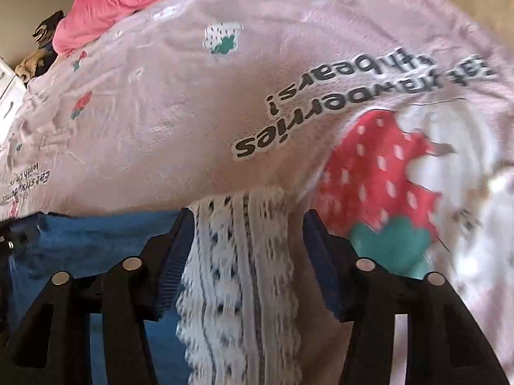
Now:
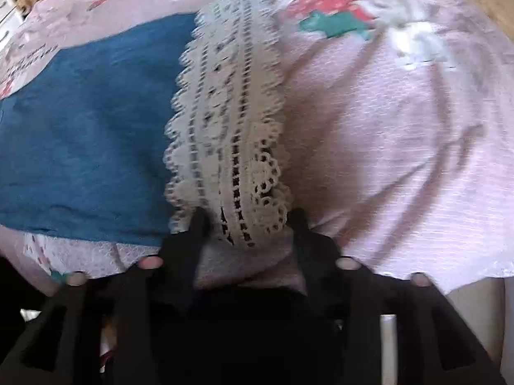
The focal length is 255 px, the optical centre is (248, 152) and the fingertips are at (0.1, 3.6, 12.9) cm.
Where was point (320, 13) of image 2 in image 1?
[365, 226]
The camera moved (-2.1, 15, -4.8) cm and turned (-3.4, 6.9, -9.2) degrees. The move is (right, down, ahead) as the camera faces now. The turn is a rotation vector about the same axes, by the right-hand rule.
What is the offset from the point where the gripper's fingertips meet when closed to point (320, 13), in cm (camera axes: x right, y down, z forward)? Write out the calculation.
In image 1: (365, 226)
Lens distortion: too large to triangulate
Depth by eye ≈ 17.4 cm
Right of the camera ≈ 5.7 cm
Down from the camera ≈ -11.1 cm
From the fingertips = (right, down, depth) - fingertips = (5.7, -11.1, 17.4) - (0.1, 3.6, 12.9) = (5.6, -14.7, 4.5) cm
Between the fingers? no
